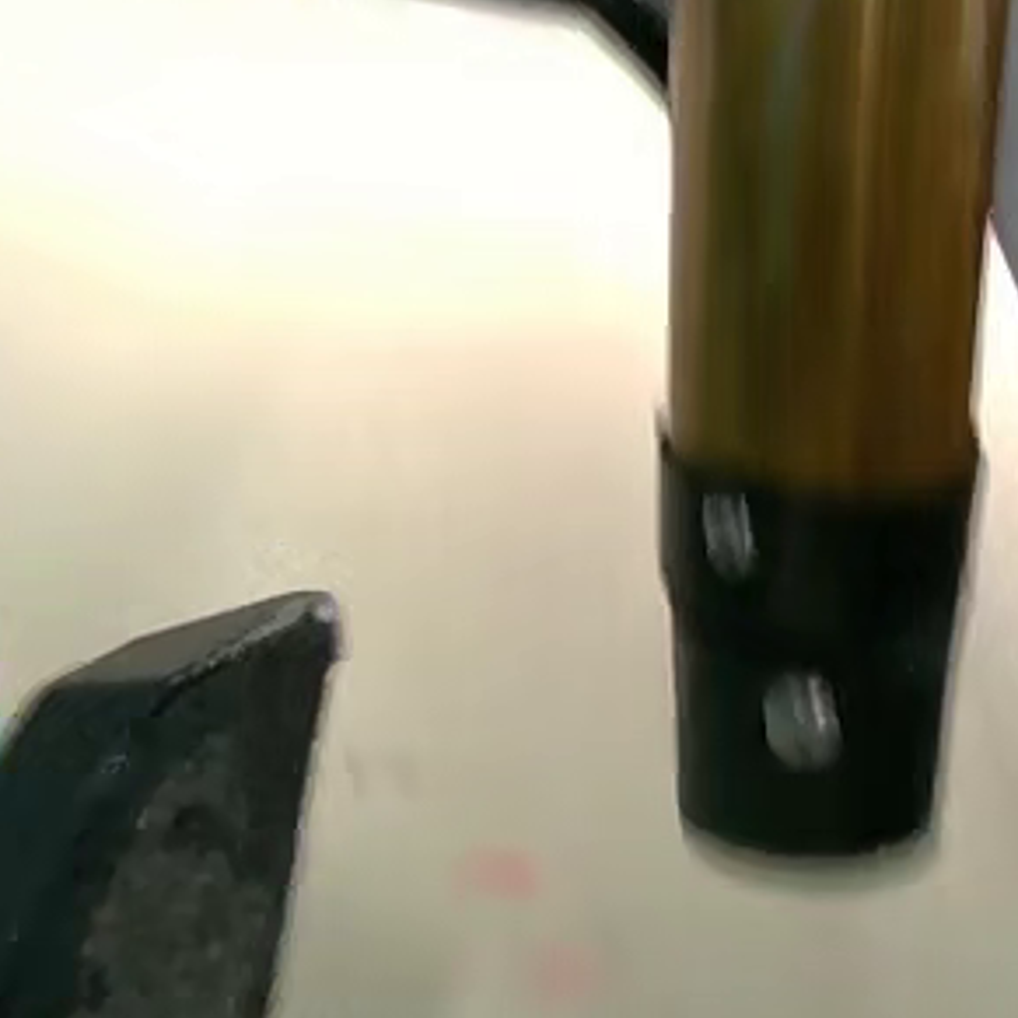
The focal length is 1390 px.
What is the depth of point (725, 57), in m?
0.086
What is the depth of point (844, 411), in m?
0.090
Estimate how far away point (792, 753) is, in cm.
9.8
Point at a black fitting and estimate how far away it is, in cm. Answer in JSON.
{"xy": [816, 606], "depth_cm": 9.4}
